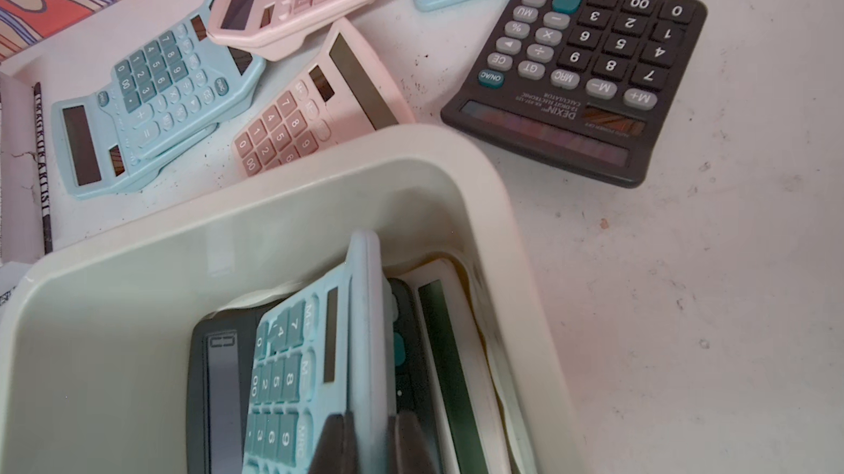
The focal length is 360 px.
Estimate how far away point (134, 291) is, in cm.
18.3
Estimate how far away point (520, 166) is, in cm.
25.1
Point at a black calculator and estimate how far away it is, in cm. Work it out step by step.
Position in the image: (572, 82)
Edges: (492, 32), (671, 101)
Size in the image = √((671 − 492)² + (101 − 32)²) = 192 px
True size ≈ 12.0 cm
Distance from the camera = focal length × true size ÷ size in the image = 360 × 12.0 ÷ 192 = 22.5 cm
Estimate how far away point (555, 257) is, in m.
0.231
